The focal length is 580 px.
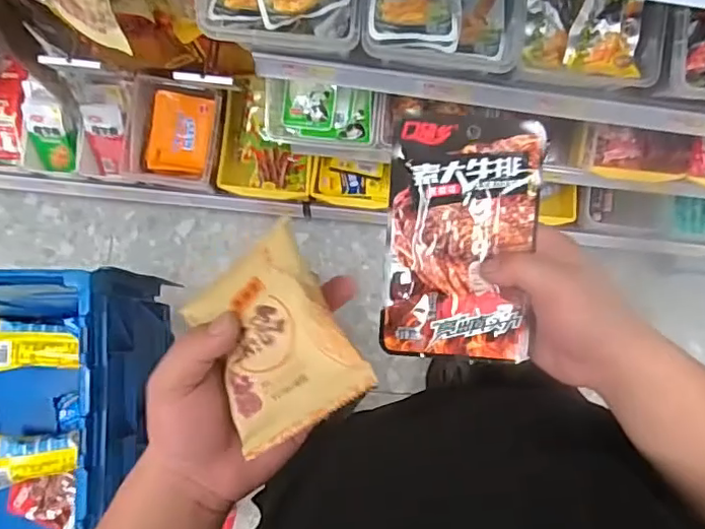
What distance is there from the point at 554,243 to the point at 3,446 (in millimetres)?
796

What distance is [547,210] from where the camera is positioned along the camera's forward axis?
114.6 centimetres

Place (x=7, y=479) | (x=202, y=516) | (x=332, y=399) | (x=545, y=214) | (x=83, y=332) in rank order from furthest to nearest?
1. (x=545, y=214)
2. (x=7, y=479)
3. (x=83, y=332)
4. (x=202, y=516)
5. (x=332, y=399)

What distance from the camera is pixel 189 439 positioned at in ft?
1.104

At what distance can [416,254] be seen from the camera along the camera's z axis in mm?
374

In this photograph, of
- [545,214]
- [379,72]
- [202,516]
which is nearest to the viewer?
[202,516]

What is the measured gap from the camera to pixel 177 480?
33.7 centimetres

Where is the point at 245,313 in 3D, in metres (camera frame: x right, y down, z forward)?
(-0.055, 0.027, 0.323)

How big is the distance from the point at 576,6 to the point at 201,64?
760 millimetres

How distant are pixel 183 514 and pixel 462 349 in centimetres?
19.2

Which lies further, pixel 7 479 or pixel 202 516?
pixel 7 479

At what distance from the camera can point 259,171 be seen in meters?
1.245

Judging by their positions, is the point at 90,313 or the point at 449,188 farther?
the point at 90,313

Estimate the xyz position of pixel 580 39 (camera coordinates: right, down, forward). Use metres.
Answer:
(0.249, -0.244, 0.611)

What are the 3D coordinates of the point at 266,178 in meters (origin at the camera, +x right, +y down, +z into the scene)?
(-0.169, -0.175, 1.242)

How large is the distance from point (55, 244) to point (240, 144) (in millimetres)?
517

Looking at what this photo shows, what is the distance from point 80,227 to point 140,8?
2.385 ft

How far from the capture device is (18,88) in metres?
1.227

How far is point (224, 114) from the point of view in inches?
47.46

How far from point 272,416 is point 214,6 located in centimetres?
46.9

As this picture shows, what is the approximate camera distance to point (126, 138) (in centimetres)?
118.8

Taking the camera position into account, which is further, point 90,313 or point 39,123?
point 39,123

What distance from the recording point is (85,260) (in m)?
1.432
